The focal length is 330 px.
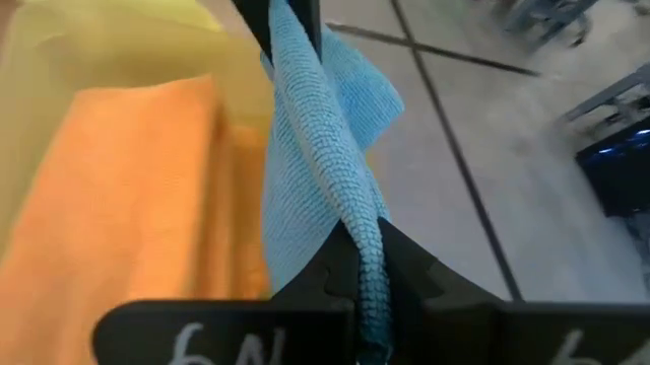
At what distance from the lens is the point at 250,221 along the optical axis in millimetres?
213

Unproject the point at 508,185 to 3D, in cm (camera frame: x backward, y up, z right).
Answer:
(-180.9, -1.1, 101.1)

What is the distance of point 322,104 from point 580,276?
7.159ft

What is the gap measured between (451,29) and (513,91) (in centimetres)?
61.5

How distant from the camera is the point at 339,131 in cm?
10.8

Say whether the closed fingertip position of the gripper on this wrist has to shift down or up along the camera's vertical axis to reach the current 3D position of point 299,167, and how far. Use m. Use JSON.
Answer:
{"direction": "up", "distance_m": 0.024}

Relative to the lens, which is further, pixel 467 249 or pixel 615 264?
pixel 615 264

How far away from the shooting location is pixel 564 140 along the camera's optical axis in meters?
2.318

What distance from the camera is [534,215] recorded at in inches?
70.70

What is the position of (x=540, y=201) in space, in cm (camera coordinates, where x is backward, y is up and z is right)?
(-187.9, -10.5, 123.9)

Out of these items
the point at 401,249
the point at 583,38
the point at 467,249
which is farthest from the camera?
the point at 583,38

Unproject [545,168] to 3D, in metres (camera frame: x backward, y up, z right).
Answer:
(-2.056, 0.090, 1.388)

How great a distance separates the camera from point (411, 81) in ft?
6.116

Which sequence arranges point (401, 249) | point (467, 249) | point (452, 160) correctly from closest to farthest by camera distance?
point (401, 249) → point (467, 249) → point (452, 160)

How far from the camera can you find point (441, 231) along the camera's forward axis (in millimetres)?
1480

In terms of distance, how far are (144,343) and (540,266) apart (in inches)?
78.02

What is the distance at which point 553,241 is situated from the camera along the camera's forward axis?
1764mm

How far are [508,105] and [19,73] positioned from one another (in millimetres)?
2483

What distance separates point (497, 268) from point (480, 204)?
313 mm

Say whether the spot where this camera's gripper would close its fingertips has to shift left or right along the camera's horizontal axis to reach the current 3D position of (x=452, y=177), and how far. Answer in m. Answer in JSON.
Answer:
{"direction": "right", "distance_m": 0.632}

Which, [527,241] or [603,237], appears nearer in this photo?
[527,241]

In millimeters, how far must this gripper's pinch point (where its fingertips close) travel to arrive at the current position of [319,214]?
15

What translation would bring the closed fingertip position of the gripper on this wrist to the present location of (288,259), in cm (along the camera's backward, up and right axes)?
(-1.8, -1.1, -2.4)

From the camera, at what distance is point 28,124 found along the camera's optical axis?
0.632 ft

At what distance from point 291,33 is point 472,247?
1592mm

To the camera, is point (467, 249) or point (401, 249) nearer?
point (401, 249)

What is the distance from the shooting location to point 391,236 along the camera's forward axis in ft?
0.290
